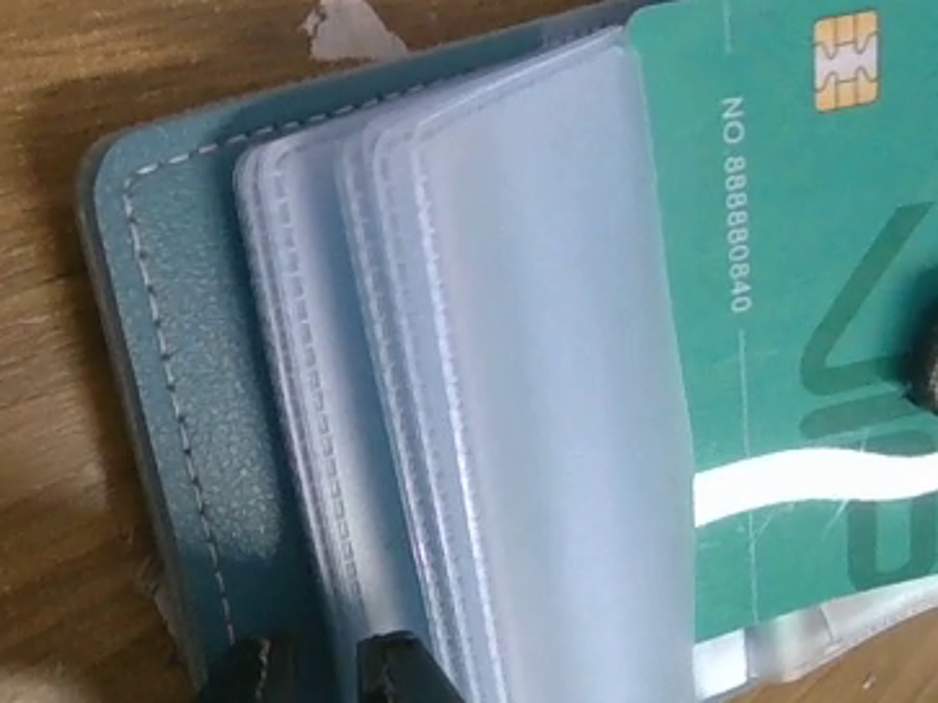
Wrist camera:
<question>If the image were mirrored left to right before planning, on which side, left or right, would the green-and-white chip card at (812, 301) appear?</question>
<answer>left</answer>
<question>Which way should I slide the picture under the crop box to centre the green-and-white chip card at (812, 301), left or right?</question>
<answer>left</answer>
